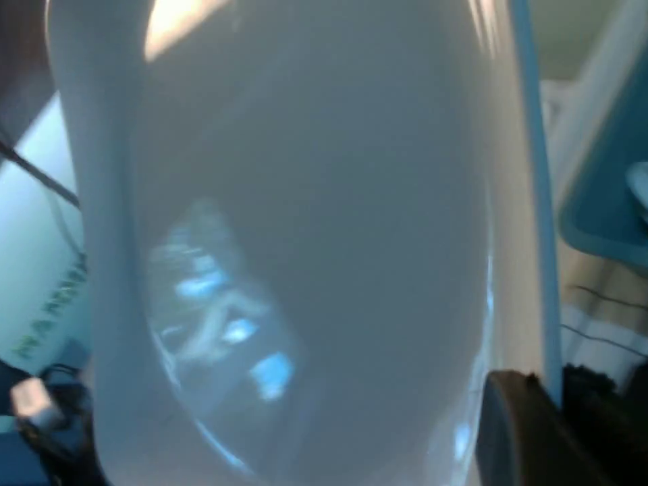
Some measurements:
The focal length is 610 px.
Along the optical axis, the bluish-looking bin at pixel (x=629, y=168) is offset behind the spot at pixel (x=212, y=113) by 32 cm.
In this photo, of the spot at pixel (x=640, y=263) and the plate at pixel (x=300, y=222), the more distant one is the spot at pixel (x=640, y=263).
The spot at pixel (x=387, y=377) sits 19 cm from the camera.
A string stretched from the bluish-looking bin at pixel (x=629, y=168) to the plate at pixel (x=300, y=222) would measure 44 cm.
